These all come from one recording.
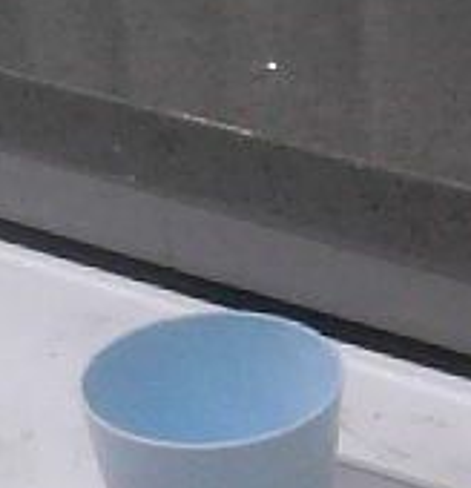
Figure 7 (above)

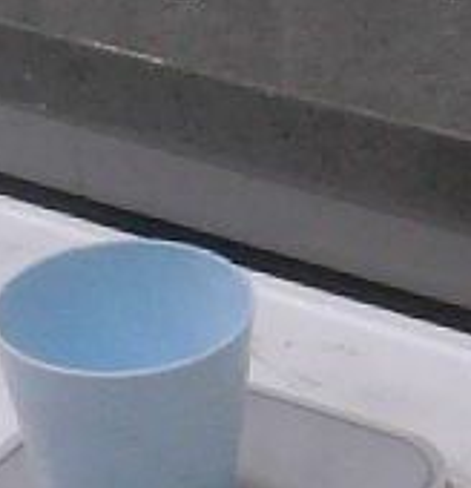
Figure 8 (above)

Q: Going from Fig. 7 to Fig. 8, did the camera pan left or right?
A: Right
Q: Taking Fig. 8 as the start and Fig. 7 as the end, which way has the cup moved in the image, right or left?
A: Right
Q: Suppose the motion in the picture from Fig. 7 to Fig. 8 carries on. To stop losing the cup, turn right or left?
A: Left
